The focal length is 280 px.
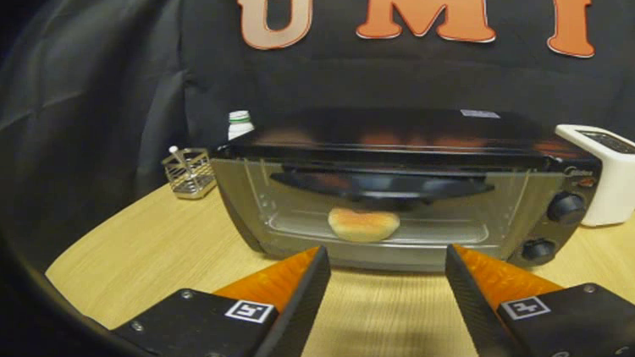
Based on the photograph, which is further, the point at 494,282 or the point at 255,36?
the point at 255,36

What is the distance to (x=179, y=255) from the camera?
416 millimetres

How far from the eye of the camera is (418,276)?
0.296m

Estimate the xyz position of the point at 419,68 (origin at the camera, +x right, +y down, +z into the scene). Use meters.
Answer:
(0.253, -0.327, 0.629)

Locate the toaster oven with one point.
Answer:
(396,196)

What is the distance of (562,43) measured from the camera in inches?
16.68

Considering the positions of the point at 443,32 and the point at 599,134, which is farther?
the point at 443,32

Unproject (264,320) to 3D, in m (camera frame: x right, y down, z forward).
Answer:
(-0.021, 0.054, 0.081)

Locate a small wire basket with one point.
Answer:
[189,173]

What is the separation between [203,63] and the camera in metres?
0.861

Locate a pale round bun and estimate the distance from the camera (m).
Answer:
[363, 223], 0.268 m

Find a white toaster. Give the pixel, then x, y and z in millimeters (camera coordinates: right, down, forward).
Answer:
(615, 179), at (384, 15, 205)

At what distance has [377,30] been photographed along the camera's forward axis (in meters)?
0.618

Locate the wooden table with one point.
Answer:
(117,255)

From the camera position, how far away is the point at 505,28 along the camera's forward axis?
18.89 inches

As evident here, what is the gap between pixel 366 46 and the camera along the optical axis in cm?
65.2

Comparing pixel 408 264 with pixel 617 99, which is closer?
pixel 408 264

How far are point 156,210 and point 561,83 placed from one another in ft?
3.634

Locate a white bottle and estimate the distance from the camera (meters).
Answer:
(240, 124), 0.497 meters

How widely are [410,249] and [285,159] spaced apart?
164 mm

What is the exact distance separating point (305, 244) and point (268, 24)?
749 mm

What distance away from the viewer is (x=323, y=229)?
0.297 m

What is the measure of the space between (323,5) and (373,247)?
726 mm
